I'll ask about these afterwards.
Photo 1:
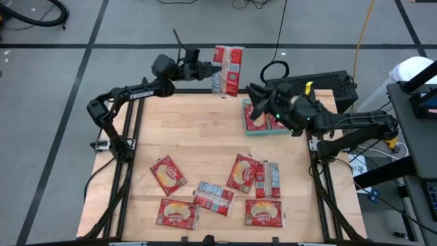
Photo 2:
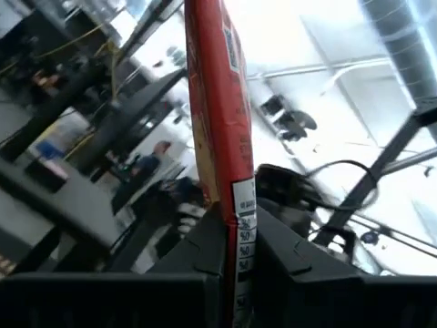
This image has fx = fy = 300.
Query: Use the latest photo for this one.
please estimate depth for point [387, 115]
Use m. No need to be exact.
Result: Roughly 2.7 m.
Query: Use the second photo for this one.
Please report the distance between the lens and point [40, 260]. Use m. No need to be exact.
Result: Roughly 1.3 m.
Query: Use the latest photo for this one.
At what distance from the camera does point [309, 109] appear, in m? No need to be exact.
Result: Roughly 3.5 m.
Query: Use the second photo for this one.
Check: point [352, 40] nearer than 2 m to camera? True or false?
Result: False.
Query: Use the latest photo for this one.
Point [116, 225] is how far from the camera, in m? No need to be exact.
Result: Roughly 1.1 m.
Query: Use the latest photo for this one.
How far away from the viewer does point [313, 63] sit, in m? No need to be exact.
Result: Roughly 2.9 m.
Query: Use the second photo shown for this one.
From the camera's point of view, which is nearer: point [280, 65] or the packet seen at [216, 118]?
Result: The packet seen at [216, 118].
